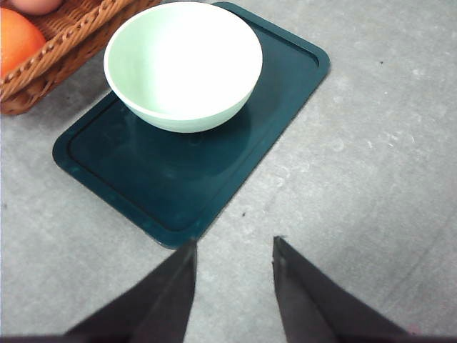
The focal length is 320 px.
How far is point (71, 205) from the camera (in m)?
0.280
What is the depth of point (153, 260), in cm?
26.3
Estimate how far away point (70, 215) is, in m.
0.276
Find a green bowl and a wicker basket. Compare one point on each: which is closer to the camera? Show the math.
Green bowl: at (183, 61), depth ≈ 32.8 cm
Wicker basket: at (78, 30), depth ≈ 28.7 cm
Compare the depths: 28.7 < 32.8
Closer to the camera: wicker basket
